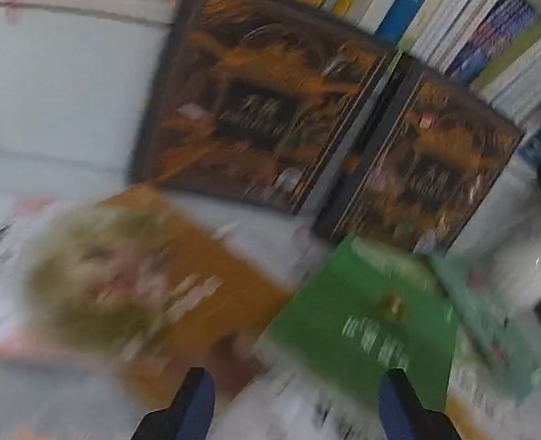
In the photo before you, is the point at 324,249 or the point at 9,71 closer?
the point at 9,71

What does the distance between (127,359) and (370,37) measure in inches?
13.31

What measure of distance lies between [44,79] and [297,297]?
33.4 centimetres

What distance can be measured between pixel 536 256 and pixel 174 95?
0.524 m

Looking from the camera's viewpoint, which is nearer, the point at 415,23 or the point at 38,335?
the point at 38,335

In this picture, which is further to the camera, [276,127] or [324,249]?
[324,249]

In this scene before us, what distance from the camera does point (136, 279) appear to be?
30.1 cm

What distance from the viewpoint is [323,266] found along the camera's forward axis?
377 mm

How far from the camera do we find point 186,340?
0.273 m

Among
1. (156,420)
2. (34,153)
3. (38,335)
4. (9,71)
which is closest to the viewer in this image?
(156,420)

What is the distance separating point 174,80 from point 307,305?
9.38 inches

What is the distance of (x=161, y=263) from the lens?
1.064 ft

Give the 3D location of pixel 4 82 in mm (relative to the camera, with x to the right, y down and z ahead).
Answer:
(-279, -156, 322)

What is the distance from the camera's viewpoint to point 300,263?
416 millimetres

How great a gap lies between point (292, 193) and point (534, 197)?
0.400 meters

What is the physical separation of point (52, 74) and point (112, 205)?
0.154 meters

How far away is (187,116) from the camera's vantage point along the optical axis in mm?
370

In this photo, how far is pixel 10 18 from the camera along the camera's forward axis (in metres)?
0.282

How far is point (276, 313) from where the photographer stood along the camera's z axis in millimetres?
319

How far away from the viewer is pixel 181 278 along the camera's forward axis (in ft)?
1.049

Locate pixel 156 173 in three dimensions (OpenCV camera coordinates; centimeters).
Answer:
(-12.3, -5.2, 40.8)

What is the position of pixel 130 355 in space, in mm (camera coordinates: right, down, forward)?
(-99, 91, 247)

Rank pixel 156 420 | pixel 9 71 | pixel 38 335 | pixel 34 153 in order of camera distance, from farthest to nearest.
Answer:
pixel 34 153, pixel 9 71, pixel 38 335, pixel 156 420
